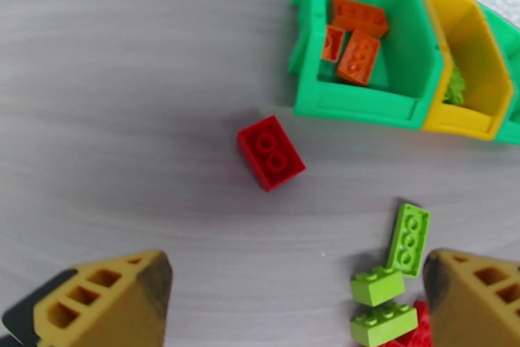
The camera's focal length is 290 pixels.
Which way does the yellow container at x=466, y=38 need to move, left or right, to be horizontally centred in the photo?
A. left B. right
A
relative to the yellow container at x=466, y=38, is the red lego at x=271, y=156 left or right in the picture?
A. right B. left
B
How does the yellow container at x=466, y=38 compare with the red lego at x=271, y=156 in distance from the camera? Select farther or closer.
A. closer B. farther
B
Which vertical direction in the frame gets the yellow container at x=466, y=38 over to the red lego at x=271, y=156?
A. down B. up
A
